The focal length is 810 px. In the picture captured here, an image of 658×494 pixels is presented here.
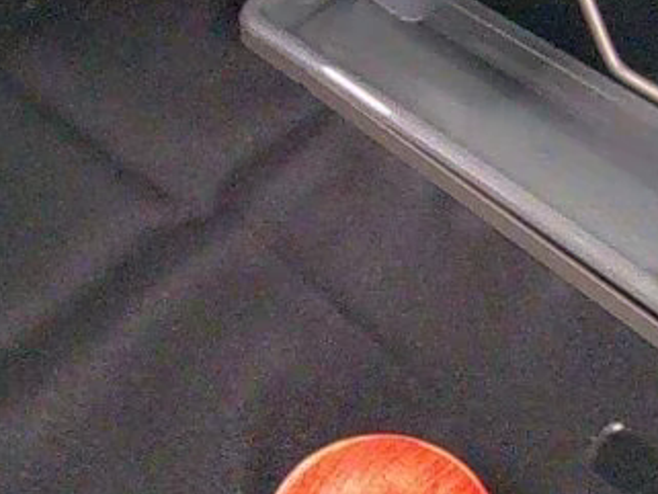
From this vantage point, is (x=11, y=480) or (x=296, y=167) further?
(x=296, y=167)

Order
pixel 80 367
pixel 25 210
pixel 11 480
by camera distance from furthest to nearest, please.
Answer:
pixel 25 210
pixel 80 367
pixel 11 480

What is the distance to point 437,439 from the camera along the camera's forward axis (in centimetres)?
23.6

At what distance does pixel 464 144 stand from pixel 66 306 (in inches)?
5.71

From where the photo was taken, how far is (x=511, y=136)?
11.26 inches

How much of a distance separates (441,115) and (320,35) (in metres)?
0.06

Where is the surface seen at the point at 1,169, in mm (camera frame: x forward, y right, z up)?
(290, -120, 28)

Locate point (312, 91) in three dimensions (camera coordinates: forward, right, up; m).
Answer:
(0.307, -0.006, 0.058)

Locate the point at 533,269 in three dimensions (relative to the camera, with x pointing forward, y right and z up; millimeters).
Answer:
(270, 67, -8)

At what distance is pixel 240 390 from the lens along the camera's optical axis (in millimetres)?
245

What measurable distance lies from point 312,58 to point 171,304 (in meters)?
0.10

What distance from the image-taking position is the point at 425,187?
0.941 feet

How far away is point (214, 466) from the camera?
0.23m

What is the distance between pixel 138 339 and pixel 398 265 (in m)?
0.09

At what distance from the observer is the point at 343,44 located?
0.997 feet

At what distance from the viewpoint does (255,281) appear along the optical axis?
266 mm

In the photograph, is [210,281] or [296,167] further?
[296,167]

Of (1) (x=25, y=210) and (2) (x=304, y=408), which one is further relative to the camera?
(1) (x=25, y=210)

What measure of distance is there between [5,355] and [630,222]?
20.5cm

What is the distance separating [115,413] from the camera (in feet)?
0.79

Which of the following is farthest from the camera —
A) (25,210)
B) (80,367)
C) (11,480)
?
(25,210)

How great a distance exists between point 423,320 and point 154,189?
0.345 feet

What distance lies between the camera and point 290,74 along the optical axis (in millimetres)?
311
